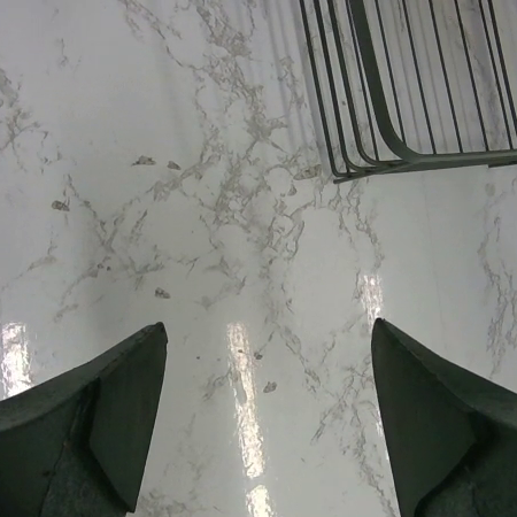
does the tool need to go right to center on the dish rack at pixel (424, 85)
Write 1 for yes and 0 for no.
1
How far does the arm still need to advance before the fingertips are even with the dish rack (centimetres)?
31.3 cm
